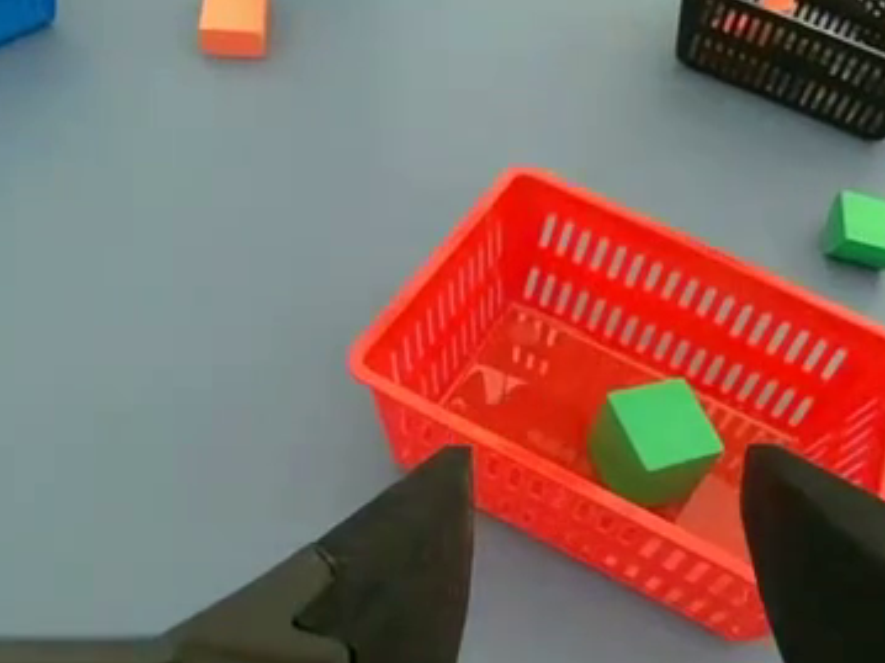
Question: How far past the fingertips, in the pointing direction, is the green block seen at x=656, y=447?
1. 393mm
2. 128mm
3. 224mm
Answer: 2. 128mm

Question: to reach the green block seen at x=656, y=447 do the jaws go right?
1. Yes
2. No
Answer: 1. Yes

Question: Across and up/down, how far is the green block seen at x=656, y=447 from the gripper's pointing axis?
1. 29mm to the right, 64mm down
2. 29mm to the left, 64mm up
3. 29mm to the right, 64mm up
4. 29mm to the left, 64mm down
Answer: 1. 29mm to the right, 64mm down

